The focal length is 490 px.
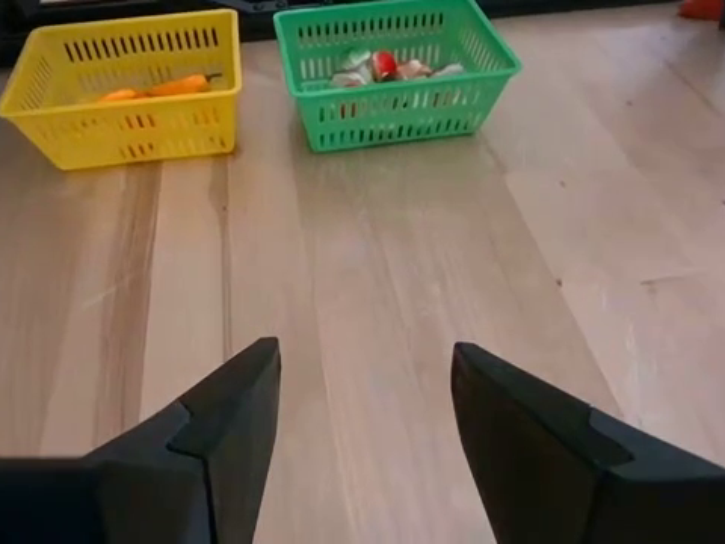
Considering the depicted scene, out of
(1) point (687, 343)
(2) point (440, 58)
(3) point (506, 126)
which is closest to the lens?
(1) point (687, 343)

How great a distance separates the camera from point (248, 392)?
0.076m

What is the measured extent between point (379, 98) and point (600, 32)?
0.901 ft

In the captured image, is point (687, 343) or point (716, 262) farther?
point (716, 262)

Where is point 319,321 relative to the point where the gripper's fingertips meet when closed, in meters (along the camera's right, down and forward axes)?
(-0.026, 0.008, 0.159)

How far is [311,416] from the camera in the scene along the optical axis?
0.237m

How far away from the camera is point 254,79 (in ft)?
1.341

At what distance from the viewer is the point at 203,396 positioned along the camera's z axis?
7.4cm

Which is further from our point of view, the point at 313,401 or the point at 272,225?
the point at 272,225

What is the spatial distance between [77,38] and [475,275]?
33.7 centimetres

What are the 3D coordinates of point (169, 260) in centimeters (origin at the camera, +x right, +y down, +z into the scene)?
(-11.8, -0.7, 29.1)

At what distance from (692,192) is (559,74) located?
0.148 metres

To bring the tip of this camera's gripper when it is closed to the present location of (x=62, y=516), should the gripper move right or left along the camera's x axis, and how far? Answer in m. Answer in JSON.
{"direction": "left", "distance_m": 0.024}

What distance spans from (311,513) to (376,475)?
0.108 ft

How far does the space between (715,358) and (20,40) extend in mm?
568

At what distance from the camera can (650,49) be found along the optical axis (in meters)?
0.447

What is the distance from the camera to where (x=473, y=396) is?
94mm

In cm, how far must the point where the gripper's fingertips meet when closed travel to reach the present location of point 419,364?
15.1

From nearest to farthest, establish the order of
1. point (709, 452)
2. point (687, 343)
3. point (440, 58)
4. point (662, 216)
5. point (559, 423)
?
point (559, 423), point (709, 452), point (687, 343), point (662, 216), point (440, 58)

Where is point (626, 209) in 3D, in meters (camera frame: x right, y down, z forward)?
(0.168, -0.040, 0.327)

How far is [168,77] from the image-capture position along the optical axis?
387mm

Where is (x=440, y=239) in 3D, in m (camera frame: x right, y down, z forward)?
(0.047, -0.020, 0.307)

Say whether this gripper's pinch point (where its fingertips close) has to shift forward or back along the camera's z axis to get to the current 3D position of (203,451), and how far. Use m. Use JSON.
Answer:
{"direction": "back", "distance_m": 0.051}

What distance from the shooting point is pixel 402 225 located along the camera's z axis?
313 mm

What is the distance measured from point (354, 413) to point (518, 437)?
6.64 inches

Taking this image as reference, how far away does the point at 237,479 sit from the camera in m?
0.070

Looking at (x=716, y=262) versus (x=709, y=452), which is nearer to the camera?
(x=709, y=452)
